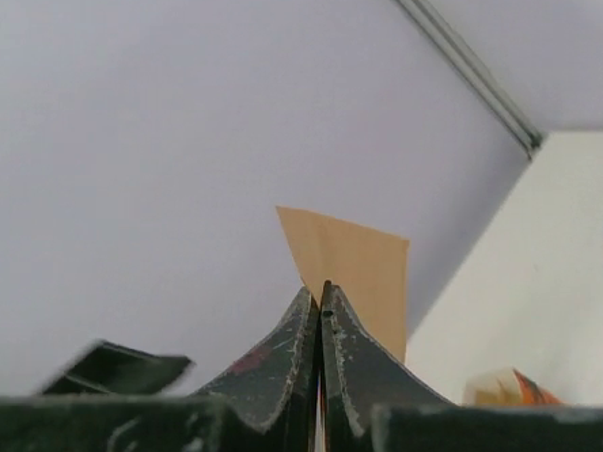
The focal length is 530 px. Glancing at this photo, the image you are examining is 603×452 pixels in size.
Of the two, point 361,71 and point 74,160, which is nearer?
point 74,160

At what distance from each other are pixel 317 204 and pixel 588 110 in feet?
1.452

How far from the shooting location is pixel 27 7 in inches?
26.13

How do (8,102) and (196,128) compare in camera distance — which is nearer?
(8,102)

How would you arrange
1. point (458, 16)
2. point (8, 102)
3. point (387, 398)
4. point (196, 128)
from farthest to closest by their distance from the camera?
point (458, 16) > point (196, 128) > point (8, 102) > point (387, 398)

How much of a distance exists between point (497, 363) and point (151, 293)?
0.484 meters

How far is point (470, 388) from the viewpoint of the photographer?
0.536m

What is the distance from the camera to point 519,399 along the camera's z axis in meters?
0.516

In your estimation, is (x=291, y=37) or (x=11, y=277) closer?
(x=11, y=277)

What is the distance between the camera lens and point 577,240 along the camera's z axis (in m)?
0.699

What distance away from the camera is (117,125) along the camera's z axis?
2.358ft

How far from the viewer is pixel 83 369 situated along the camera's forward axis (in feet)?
0.900

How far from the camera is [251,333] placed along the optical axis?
0.829m

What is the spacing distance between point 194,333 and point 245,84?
0.370 meters

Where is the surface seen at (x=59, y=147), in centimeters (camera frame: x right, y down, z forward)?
(-31.0, -10.1, 69.9)

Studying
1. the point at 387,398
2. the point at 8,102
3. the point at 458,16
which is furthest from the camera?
the point at 458,16

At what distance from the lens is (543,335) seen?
0.650 metres

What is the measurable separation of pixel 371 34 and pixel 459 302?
438mm

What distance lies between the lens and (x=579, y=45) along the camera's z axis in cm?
68.5

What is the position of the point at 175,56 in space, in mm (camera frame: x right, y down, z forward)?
(-170, -230, 731)

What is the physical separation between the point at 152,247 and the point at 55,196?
0.463 ft

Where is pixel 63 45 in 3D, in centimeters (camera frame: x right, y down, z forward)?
(-29.9, -22.7, 68.3)

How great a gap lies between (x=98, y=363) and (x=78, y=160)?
0.493 m
